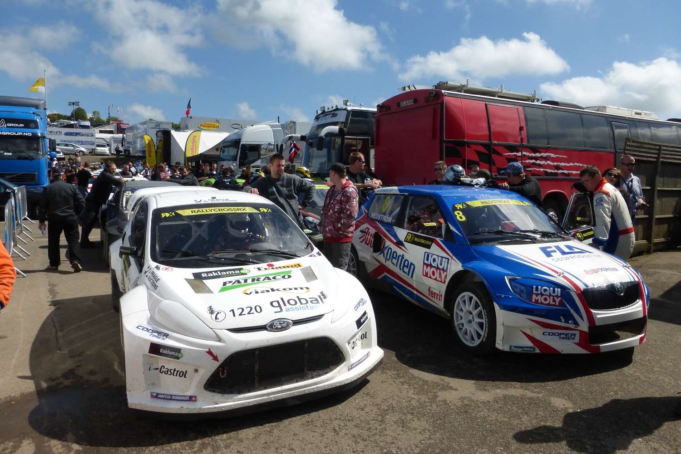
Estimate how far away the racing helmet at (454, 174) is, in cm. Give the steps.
Endpoints: (444, 174), (465, 174)
True size ≈ 34.7 cm
Apparent size = 465 - 444 = 21 px
Focal length ≈ 490 px
Distance from the camera = focal length · true size / apparent size = 490 · 34.7 / 21 = 809.7 cm
